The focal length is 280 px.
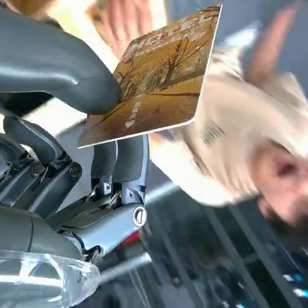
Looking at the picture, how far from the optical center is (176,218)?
143.06 inches

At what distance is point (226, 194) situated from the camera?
811 mm

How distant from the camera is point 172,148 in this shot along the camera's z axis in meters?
0.79

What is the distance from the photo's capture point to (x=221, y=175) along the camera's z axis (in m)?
0.81
